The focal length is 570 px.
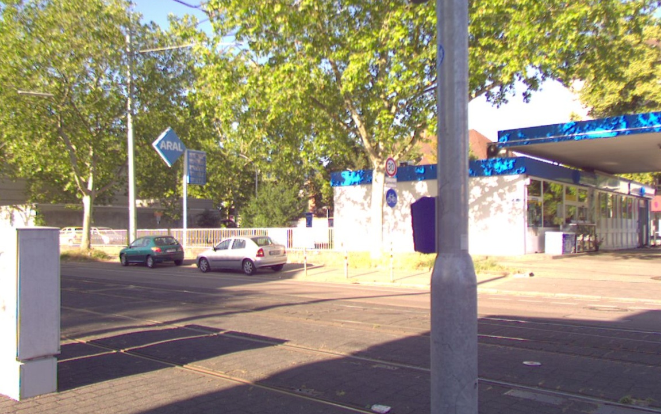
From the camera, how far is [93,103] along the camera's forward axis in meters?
32.6

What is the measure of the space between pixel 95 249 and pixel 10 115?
10937mm

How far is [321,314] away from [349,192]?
19288 millimetres

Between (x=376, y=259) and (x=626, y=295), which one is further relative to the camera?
(x=376, y=259)

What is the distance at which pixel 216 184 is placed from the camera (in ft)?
180

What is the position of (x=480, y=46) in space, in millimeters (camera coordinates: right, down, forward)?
(503, -525, 1981)

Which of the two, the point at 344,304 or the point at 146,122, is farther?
the point at 146,122

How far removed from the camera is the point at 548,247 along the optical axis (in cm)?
2418

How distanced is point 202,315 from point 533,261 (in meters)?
16.1

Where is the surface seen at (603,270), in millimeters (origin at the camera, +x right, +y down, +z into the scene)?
(8603, 1953, 18554)

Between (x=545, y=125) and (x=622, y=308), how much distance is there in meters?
12.7

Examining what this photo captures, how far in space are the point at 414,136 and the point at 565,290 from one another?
7950 mm

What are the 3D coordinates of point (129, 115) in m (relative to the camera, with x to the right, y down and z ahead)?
(-13.01, -5.70, 36.44)

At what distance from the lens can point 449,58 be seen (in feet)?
6.22

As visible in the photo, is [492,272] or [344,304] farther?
[492,272]

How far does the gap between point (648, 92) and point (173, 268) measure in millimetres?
43316

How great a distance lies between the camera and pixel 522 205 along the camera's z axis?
23213 millimetres

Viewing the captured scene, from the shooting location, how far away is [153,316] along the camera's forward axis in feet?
29.7

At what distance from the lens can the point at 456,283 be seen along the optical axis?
1690 cm

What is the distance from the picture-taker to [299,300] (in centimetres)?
1158

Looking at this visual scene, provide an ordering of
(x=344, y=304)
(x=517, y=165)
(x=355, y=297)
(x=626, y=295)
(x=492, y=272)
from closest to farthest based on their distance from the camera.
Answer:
(x=344, y=304)
(x=355, y=297)
(x=626, y=295)
(x=492, y=272)
(x=517, y=165)

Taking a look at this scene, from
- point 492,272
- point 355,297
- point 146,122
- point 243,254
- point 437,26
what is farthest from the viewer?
point 146,122

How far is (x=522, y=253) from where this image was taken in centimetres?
2311
